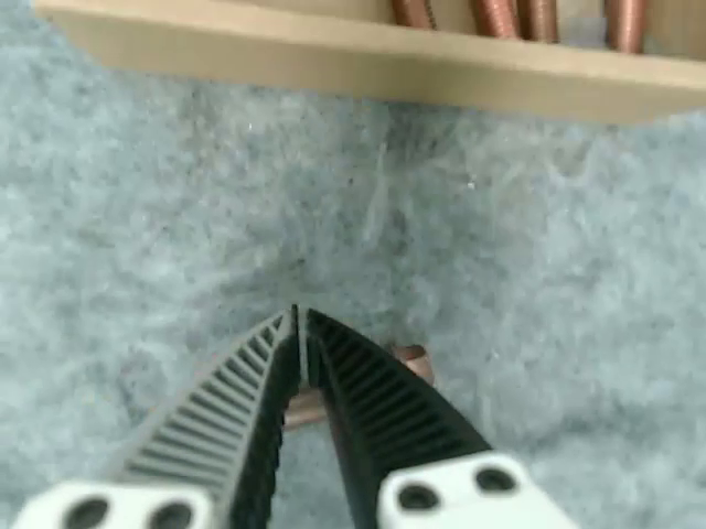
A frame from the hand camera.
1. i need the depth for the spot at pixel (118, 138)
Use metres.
0.148 metres
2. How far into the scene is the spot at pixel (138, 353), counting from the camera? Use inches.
5.9 inches
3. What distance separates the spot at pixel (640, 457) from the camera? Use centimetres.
17.2 centimetres
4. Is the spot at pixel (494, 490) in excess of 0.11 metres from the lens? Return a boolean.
False
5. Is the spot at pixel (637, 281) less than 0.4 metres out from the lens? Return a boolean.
True
